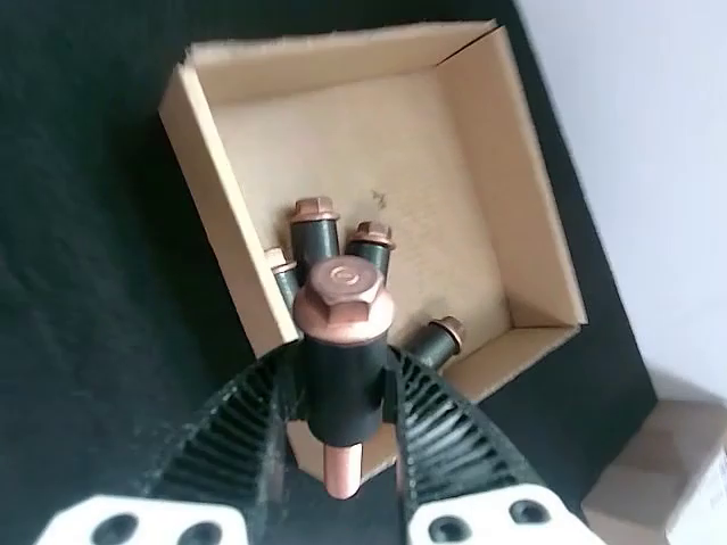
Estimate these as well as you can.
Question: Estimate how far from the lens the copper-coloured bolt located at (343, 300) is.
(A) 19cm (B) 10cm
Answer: (B) 10cm

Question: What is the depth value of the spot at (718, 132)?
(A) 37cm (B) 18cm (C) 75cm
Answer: (A) 37cm

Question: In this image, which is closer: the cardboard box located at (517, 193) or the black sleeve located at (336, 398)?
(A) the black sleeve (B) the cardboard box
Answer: (A) the black sleeve

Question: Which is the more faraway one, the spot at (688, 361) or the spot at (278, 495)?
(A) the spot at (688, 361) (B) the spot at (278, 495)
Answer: (A) the spot at (688, 361)

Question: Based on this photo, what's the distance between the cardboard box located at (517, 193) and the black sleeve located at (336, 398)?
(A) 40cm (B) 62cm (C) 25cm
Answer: (C) 25cm

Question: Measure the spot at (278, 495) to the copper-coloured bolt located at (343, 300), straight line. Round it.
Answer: 4cm.

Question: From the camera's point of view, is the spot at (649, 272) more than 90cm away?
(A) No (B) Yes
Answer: (A) No

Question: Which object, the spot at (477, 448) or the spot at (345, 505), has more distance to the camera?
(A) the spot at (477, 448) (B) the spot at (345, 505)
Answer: (B) the spot at (345, 505)

